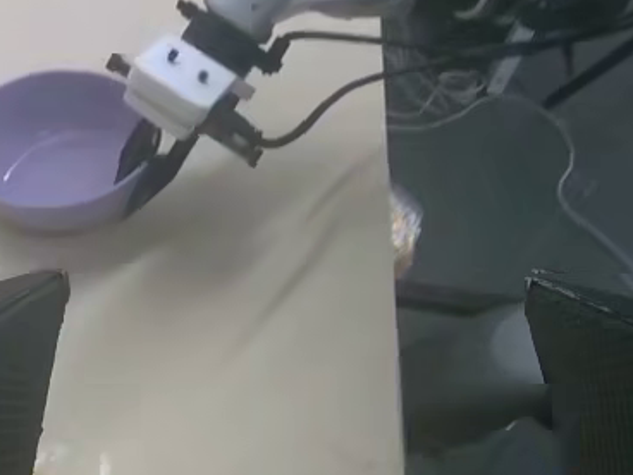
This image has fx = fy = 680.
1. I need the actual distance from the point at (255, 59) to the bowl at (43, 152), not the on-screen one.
167 mm
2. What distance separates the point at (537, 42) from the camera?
426 mm
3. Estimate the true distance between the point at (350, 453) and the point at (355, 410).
26 mm
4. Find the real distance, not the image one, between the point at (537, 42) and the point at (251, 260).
221 mm
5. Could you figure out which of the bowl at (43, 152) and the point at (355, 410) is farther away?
The bowl at (43, 152)
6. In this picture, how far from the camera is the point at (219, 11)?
371 mm
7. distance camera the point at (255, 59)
387 mm
